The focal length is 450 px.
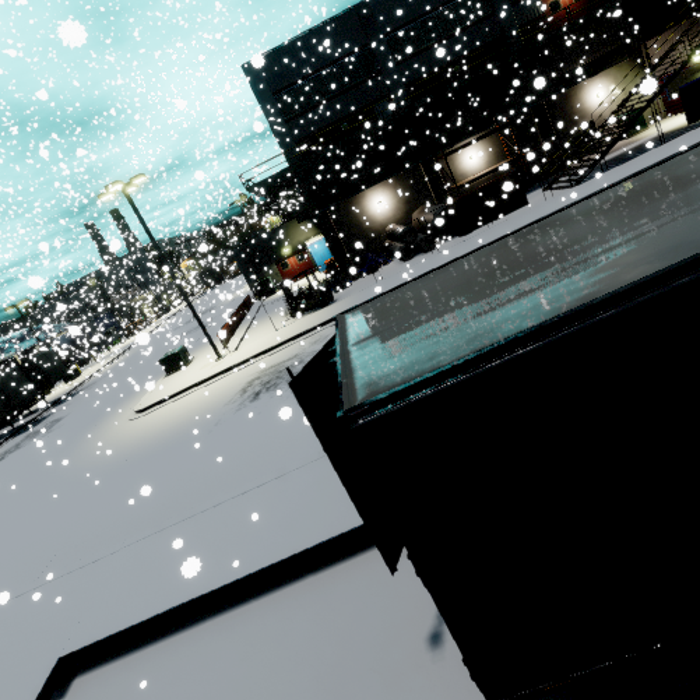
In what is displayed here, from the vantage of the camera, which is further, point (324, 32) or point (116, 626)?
point (324, 32)

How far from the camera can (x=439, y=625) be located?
6009 millimetres

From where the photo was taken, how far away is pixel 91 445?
20.8 m

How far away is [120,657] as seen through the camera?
796cm

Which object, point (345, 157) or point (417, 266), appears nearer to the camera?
point (417, 266)

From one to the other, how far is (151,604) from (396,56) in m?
29.6

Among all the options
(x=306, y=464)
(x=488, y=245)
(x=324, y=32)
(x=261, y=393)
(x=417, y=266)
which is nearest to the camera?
(x=488, y=245)

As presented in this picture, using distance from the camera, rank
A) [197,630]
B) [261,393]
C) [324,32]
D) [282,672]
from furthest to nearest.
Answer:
[324,32]
[261,393]
[197,630]
[282,672]

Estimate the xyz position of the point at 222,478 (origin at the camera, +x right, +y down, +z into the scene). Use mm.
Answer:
(-3341, 3283, 11783)

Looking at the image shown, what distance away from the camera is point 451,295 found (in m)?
4.25

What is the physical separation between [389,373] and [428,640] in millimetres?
4327

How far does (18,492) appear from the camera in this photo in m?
19.1

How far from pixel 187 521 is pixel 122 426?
44.1 feet

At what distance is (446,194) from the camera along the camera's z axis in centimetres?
3041

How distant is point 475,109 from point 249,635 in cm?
3154

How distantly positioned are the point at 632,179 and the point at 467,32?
96.8 feet

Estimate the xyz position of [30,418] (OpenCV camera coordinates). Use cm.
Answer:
(-2663, 556, 3632)

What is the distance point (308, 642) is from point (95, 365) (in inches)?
2144

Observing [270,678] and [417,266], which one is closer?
[270,678]

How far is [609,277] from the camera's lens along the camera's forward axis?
3088 millimetres

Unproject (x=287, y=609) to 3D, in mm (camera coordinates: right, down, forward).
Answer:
(-1009, 4006, 7300)

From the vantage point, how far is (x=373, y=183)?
2871 centimetres

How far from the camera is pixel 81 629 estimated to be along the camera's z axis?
27.3 feet
